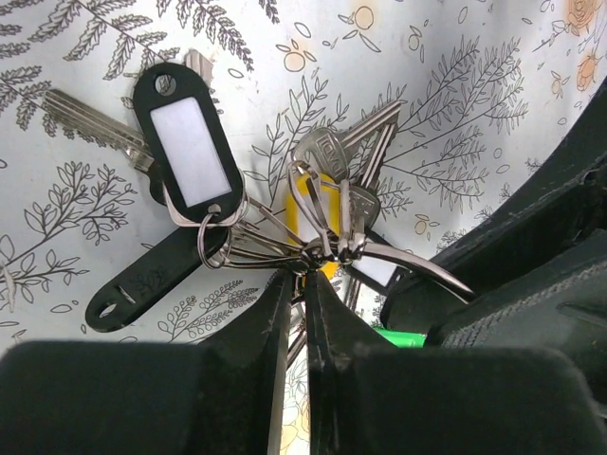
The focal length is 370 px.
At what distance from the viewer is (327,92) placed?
0.138m

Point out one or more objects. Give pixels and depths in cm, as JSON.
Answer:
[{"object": "yellow tag", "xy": [308, 204], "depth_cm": 14.2}]

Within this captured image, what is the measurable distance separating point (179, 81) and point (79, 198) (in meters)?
0.046

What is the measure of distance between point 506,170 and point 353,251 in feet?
0.395

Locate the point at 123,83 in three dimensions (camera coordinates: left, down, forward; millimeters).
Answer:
(53, -43, 106)

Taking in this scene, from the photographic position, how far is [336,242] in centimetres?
14.6

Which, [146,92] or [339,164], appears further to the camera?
[339,164]

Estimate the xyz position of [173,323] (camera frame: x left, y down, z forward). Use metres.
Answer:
(0.048, 0.033, 0.133)

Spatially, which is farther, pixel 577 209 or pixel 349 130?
pixel 349 130

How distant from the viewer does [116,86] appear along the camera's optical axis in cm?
10.5

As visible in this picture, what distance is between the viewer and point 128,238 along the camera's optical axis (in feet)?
0.387

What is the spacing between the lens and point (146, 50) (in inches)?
4.18

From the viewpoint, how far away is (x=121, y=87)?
106 millimetres

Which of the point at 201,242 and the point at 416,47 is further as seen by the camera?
the point at 416,47

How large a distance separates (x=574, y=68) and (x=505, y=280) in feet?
0.570

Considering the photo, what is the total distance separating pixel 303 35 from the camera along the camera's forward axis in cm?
12.7

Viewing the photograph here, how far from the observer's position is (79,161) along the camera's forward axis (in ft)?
0.346

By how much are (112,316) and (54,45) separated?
0.078 meters
